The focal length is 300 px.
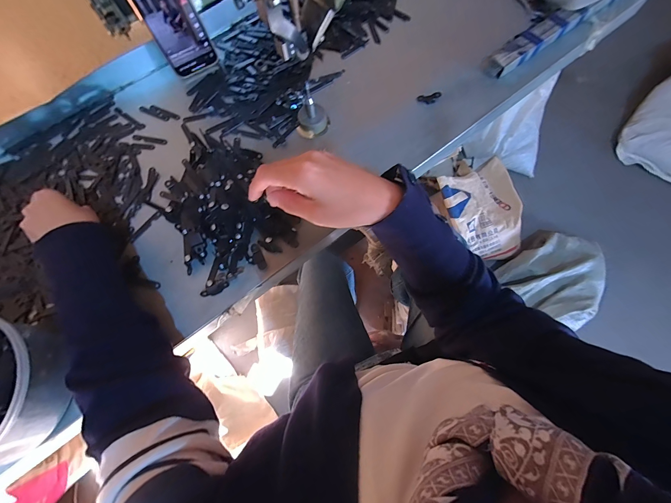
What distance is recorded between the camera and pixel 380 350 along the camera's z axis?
0.739m

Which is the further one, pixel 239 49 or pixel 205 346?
pixel 205 346

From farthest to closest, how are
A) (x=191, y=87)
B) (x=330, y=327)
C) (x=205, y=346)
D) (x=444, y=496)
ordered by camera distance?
(x=205, y=346) → (x=330, y=327) → (x=191, y=87) → (x=444, y=496)

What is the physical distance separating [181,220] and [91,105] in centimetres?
27.0

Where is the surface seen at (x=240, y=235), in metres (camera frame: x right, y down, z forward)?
(-0.116, -0.020, 0.370)

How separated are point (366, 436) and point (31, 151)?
23.32 inches

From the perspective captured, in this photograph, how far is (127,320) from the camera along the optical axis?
0.315 meters

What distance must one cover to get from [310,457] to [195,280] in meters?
0.246

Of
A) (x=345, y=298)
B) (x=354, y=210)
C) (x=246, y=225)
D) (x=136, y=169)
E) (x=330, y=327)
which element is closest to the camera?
(x=354, y=210)

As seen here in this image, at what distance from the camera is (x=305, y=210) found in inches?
10.38

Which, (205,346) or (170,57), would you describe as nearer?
(170,57)

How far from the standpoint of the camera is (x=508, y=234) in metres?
1.153

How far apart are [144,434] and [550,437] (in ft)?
0.925

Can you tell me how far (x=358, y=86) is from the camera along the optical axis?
1.515 ft

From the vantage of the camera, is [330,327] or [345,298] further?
[345,298]

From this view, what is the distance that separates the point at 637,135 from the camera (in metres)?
1.320

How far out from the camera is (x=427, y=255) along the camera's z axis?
11.56 inches

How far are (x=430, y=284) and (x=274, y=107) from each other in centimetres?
33.9

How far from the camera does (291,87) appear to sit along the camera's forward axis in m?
0.462

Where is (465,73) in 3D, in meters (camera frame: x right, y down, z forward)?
(0.193, -0.265, 0.453)

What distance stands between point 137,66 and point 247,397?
0.985 metres

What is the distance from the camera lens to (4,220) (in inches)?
15.90

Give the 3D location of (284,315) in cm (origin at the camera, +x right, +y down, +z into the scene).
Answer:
(-17.0, 21.2, 100.8)
